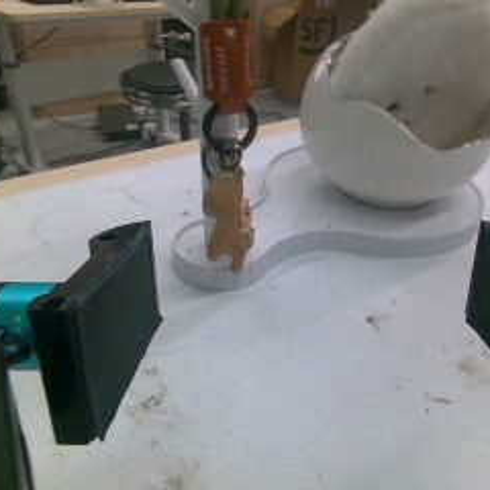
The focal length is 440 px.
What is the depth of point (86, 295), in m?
0.070
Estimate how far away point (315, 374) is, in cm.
20.2
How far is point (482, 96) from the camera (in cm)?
29.2
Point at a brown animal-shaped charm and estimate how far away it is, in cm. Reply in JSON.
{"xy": [227, 205], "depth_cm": 23.2}
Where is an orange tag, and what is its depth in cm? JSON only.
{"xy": [227, 64], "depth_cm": 19.8}
